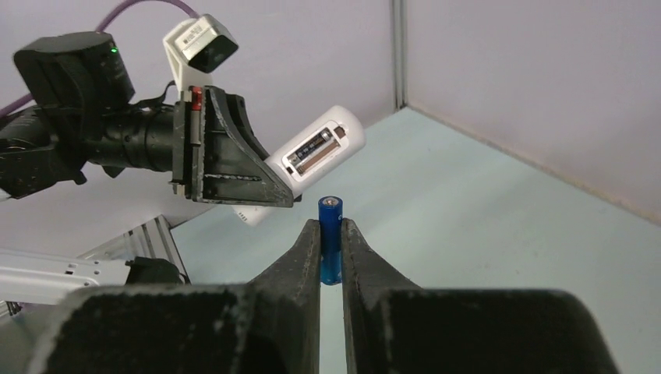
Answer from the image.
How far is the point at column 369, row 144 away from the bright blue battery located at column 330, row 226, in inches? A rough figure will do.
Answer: around 29 inches
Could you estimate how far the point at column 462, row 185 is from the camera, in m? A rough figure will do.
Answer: around 0.71 meters
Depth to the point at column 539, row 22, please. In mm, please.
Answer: around 605 millimeters
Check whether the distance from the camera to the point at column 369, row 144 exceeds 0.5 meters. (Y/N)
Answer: Y
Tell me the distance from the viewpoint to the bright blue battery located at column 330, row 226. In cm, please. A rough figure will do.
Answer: around 14 centimeters
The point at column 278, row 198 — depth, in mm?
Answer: around 297 millimeters
